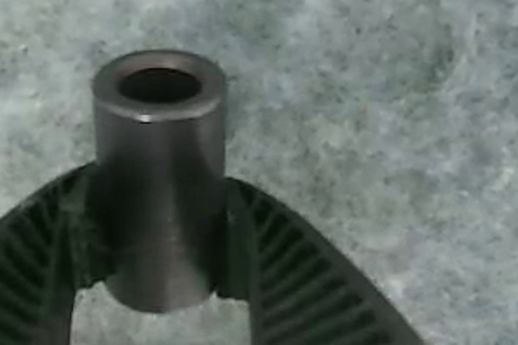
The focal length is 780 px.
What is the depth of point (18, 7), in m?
0.134
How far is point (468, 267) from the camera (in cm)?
14.8
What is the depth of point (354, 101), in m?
0.142
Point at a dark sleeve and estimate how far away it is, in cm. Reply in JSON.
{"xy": [157, 154], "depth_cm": 10.6}
